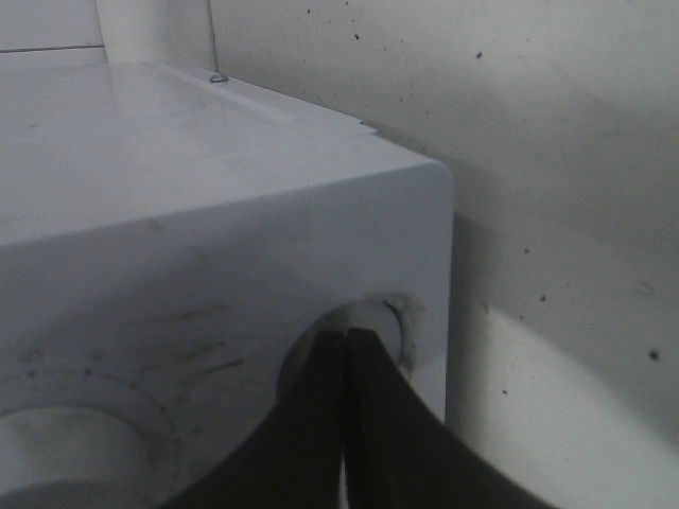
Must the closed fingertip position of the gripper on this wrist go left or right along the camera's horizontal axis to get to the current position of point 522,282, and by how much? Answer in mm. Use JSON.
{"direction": "right", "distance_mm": 45}

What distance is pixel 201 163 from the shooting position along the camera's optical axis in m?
0.114

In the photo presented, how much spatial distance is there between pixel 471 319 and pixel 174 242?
93 mm

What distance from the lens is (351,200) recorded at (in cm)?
10.7

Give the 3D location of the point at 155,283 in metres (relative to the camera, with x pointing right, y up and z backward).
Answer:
(-0.032, -0.009, -0.092)

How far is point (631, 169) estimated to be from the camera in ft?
0.324

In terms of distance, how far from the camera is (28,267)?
0.082 metres

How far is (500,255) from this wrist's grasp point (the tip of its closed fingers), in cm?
5.1

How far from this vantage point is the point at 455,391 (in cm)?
16.8

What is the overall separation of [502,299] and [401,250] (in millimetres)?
39

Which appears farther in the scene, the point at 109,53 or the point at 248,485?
the point at 109,53

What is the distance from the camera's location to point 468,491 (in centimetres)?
6.2

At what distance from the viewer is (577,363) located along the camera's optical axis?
0.396ft

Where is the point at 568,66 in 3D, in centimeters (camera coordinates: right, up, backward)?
(4.5, 3.3, -10.6)

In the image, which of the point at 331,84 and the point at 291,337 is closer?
the point at 291,337

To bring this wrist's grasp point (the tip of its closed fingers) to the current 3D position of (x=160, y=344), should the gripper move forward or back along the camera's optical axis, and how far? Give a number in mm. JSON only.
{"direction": "back", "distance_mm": 24}

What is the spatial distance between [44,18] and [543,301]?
83.5 cm

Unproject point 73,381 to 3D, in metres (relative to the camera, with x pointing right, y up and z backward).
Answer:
(-0.045, -0.025, -0.090)

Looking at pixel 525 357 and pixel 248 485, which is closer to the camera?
pixel 248 485

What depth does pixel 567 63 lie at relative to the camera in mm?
106

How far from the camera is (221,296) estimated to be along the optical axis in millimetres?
99

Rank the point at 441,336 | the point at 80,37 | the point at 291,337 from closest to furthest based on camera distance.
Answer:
the point at 291,337, the point at 441,336, the point at 80,37

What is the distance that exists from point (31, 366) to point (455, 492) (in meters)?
0.068

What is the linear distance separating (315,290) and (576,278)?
0.186 ft

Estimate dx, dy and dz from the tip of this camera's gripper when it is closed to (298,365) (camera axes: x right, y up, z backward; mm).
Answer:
(-9, 3, 8)

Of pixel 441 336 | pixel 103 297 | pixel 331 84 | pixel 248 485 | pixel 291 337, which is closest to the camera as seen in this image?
pixel 248 485

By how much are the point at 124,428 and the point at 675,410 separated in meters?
0.102
